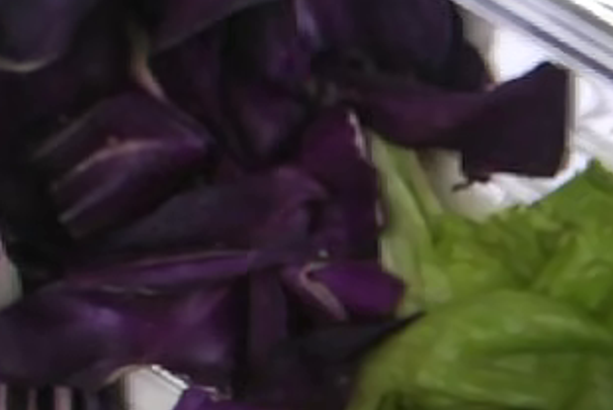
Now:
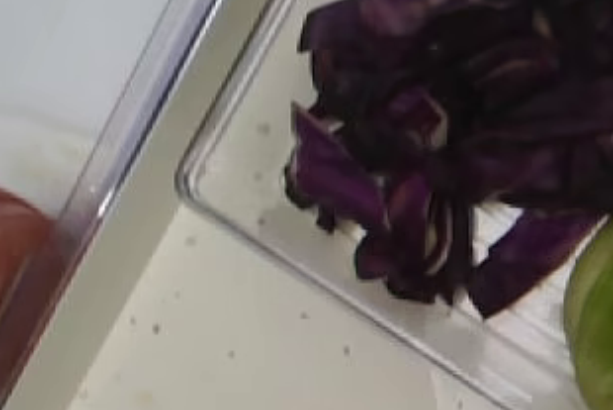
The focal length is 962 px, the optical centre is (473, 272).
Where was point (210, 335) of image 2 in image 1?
out of view
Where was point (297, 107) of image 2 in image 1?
out of view
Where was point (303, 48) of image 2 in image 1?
out of view
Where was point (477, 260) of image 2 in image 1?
out of view
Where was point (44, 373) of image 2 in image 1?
out of view
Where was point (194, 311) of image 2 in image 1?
out of view
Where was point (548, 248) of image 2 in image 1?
out of view
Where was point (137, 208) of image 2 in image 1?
out of view
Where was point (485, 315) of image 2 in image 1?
out of view
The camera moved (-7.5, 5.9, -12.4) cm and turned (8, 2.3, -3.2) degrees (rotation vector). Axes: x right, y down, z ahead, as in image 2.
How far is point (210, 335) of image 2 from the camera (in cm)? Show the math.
Match in image 1: out of view, so can't triangulate
Depth ≈ 32.6 cm
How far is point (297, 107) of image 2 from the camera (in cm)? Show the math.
Match in image 1: out of view, so can't triangulate
Depth ≈ 28.3 cm
